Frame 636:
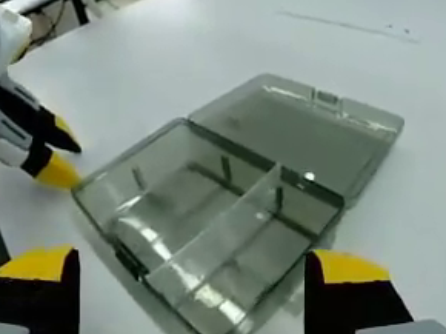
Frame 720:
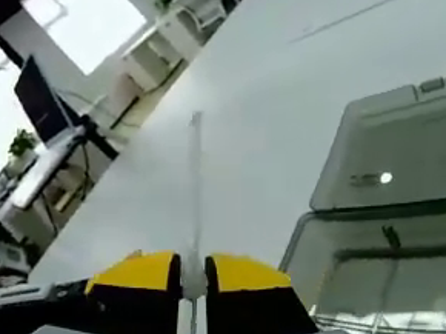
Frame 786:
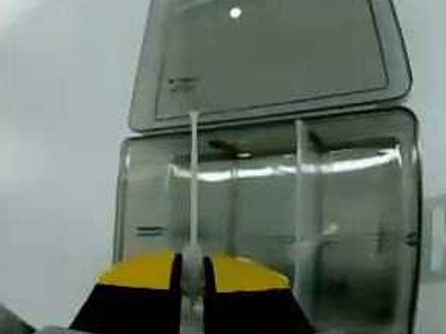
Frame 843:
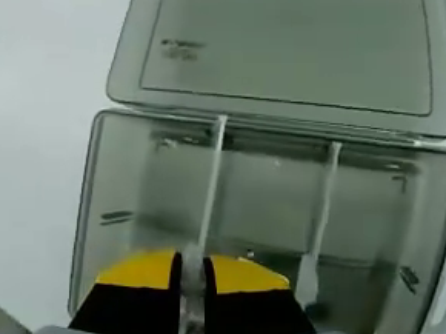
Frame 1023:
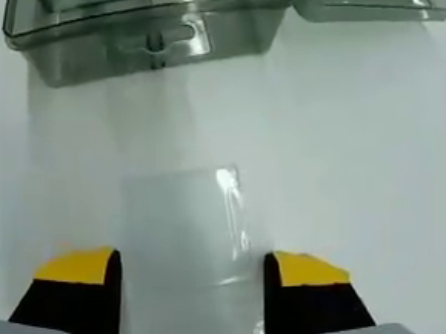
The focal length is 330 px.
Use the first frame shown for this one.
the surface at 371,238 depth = 21.3 centimeters
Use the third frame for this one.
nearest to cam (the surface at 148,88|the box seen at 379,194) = the box seen at 379,194
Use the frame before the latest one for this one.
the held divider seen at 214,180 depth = 17.2 centimeters
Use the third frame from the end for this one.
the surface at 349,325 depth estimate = 15.7 centimeters
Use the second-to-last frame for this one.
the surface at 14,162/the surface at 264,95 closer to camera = the surface at 264,95
